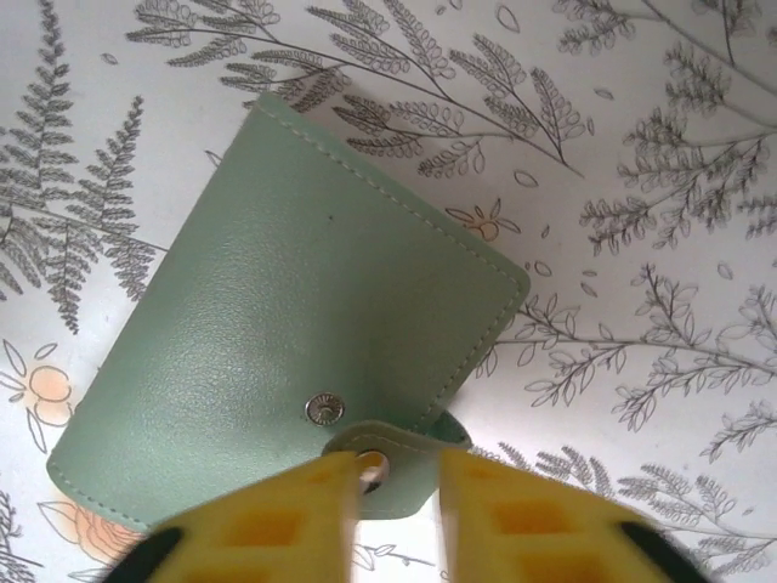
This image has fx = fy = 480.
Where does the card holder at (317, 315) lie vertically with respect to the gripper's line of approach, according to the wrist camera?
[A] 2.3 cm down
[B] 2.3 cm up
B
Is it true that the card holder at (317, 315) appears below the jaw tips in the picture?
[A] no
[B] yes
A
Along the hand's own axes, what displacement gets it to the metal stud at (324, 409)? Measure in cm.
1.6 cm to the left, then 0.2 cm up, then 1.7 cm forward
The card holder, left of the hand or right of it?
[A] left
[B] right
A
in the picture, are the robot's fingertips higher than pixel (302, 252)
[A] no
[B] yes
A
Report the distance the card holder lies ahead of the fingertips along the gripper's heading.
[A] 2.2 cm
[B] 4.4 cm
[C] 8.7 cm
A
